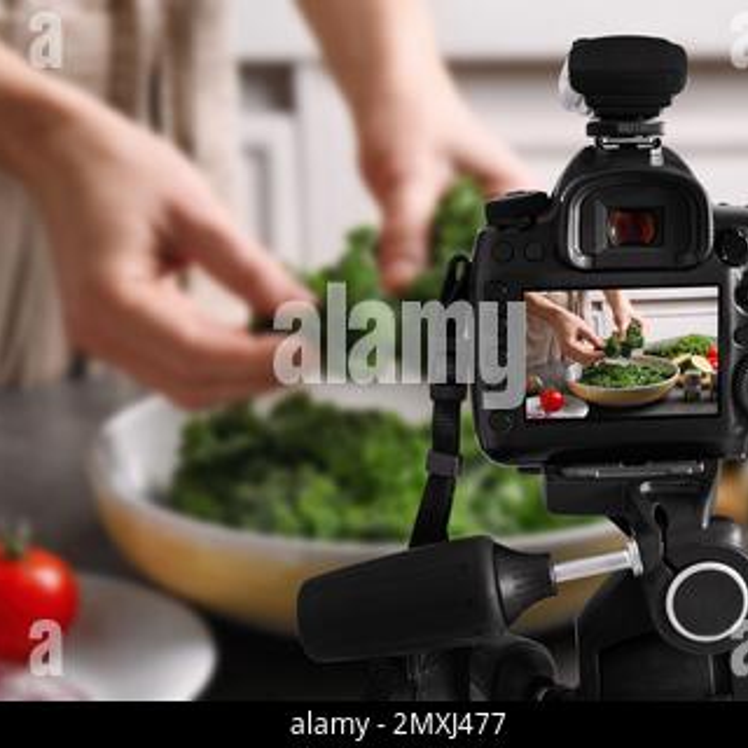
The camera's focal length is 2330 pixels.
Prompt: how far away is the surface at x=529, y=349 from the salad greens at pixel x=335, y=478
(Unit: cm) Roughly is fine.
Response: approximately 72 centimeters

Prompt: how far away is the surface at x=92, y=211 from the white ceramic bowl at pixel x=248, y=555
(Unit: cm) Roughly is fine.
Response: approximately 32 centimeters

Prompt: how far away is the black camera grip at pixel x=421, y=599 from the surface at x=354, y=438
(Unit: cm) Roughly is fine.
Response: approximately 68 centimeters

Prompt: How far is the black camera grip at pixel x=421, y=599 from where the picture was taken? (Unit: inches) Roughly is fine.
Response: approximately 29 inches

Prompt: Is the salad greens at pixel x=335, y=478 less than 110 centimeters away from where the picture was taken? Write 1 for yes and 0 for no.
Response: 0

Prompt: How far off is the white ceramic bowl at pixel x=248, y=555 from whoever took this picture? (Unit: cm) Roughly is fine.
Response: approximately 125 centimeters

